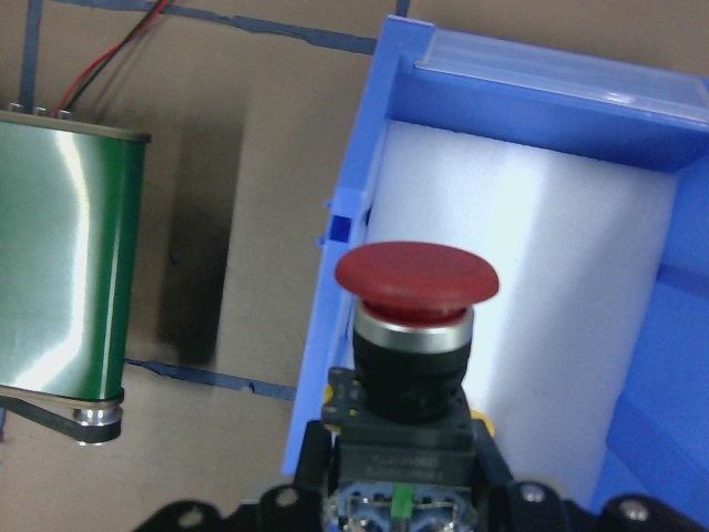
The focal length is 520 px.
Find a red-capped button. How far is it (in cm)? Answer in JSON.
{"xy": [412, 283], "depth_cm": 12.3}
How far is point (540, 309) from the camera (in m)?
0.312
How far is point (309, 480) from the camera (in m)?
0.119
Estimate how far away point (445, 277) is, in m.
0.126
